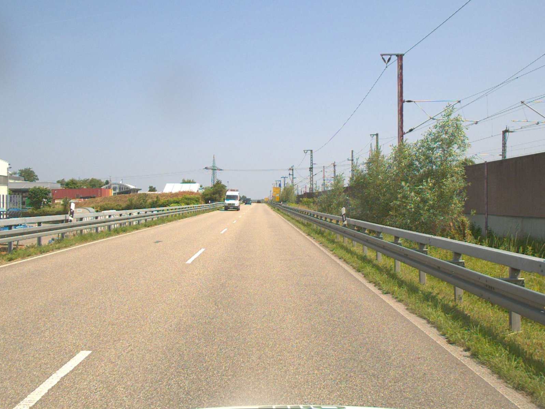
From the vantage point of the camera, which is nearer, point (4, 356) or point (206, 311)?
point (4, 356)

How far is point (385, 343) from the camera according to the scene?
19.7 feet

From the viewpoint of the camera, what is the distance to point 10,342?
230 inches

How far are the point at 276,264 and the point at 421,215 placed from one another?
27.3 feet

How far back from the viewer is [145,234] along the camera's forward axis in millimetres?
22879

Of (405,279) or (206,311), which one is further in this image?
(405,279)

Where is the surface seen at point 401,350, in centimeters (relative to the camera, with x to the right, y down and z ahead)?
(134, 144, 570)

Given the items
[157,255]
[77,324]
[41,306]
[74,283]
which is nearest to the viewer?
[77,324]

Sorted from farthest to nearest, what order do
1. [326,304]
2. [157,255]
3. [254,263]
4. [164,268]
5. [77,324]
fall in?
[157,255] > [254,263] > [164,268] > [326,304] > [77,324]

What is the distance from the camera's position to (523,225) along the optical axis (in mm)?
20967

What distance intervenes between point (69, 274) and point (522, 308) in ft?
27.1

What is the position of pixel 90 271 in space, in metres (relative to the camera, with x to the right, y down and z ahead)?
(-3.76, 1.31, 11.36)

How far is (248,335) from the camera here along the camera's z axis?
6.22 m

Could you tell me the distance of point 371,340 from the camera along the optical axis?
6117 mm

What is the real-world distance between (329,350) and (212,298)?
3254 millimetres

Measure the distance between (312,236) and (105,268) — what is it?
510 inches

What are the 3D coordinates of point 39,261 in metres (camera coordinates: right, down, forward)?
(-5.45, 1.27, 12.86)

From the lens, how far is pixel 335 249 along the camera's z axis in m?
16.5

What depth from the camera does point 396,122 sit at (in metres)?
39.4

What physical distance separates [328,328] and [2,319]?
4.02 meters

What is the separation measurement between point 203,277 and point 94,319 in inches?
162

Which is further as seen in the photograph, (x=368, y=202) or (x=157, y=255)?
(x=368, y=202)

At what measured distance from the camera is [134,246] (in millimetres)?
17289
